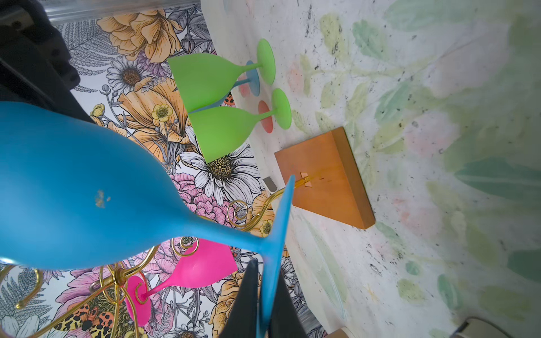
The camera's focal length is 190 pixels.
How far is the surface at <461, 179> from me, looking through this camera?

14.1 centimeters.

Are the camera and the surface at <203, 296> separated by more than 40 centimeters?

Yes.

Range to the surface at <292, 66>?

28.8 centimeters.

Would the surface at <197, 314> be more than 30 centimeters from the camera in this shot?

Yes.

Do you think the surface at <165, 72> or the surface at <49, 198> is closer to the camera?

The surface at <49, 198>.

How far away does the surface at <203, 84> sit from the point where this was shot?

30.0 centimeters.

